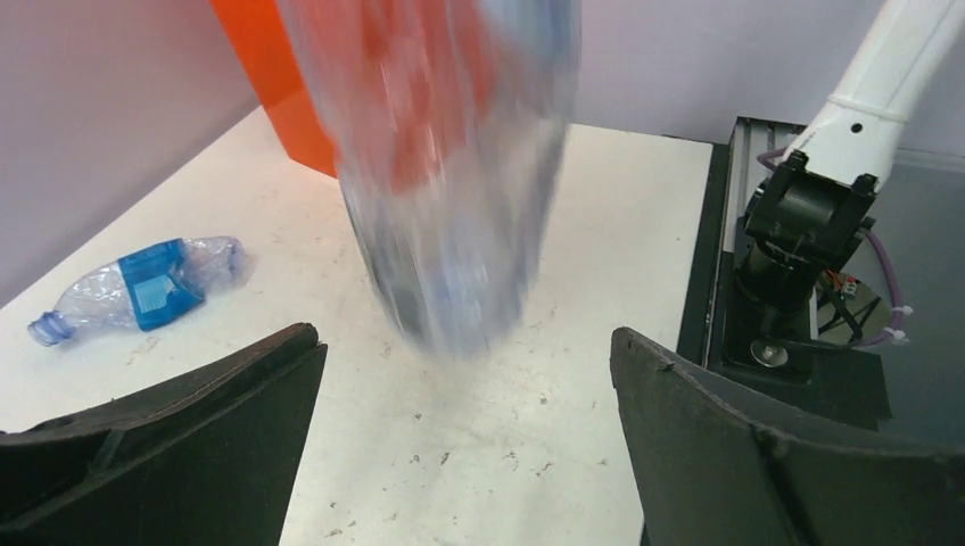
Q1. position of the bottle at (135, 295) wrt camera, x right, y down, z forward, units cm?
A1. (-35.8, 1.7, 50.8)

Q2. Hey, could you tell me where the blue label sits relative to the gripper camera? Give me x, y, z in cm, with the axes defined as x right, y down, z forward.
A2. (-32.8, 2.0, 51.0)

